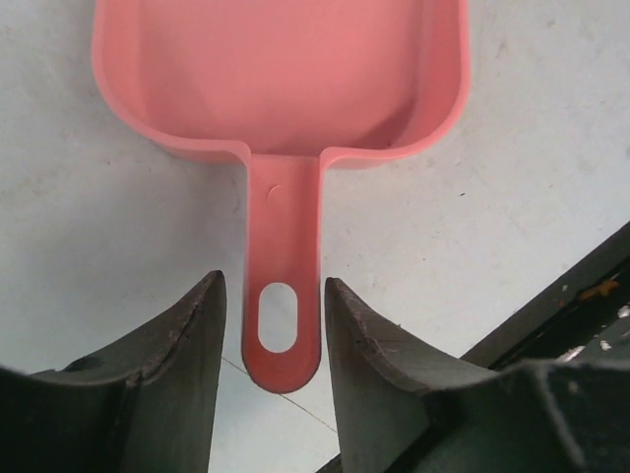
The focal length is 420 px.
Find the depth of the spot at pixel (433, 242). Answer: Roughly 7.5 inches.
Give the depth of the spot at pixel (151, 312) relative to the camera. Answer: Roughly 6.7 inches.
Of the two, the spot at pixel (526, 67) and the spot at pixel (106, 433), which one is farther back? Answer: The spot at pixel (526, 67).
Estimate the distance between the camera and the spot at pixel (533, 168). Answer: Roughly 7.9 inches.
